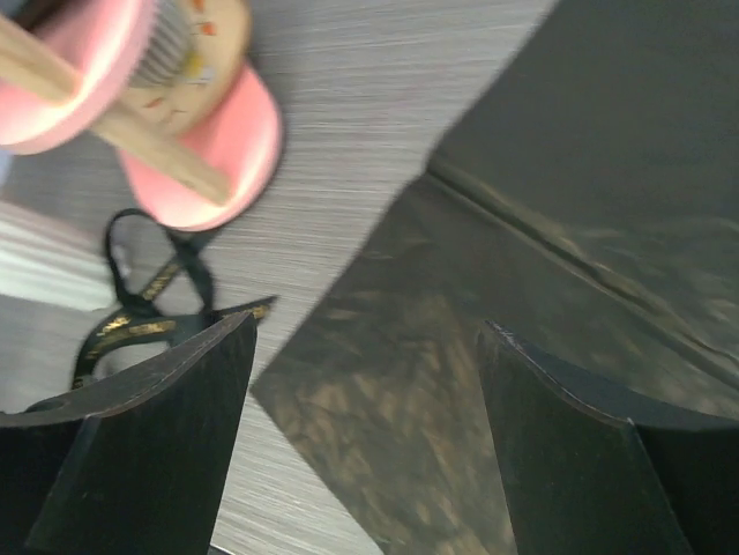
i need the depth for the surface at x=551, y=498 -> Around 90 millimetres.
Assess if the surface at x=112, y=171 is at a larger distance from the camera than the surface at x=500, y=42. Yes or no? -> Yes.
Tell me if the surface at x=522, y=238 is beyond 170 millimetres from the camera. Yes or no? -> Yes.
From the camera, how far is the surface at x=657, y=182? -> Around 328 millimetres.
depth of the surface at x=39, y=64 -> Around 259 millimetres.
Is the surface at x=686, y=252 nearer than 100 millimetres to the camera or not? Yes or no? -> No.
